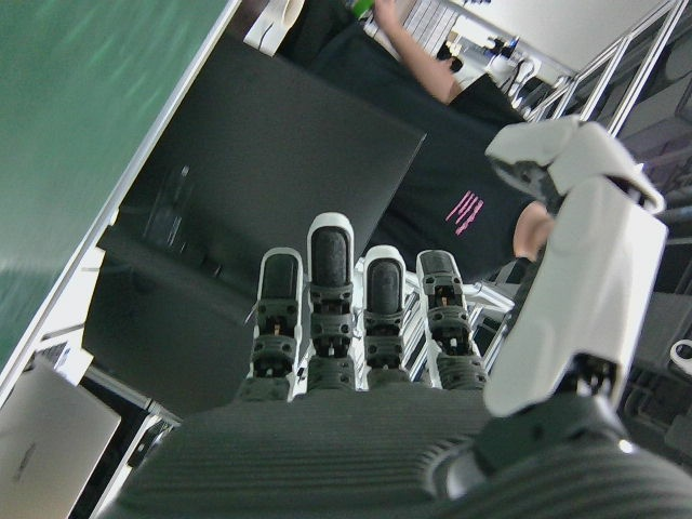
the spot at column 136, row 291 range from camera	70 centimetres
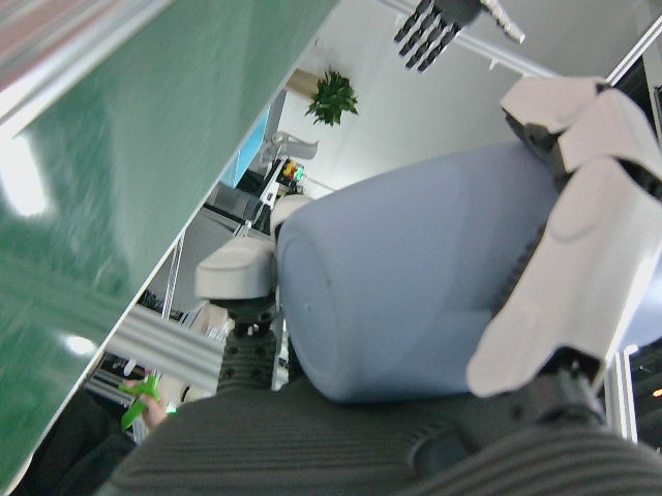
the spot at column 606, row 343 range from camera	7 centimetres
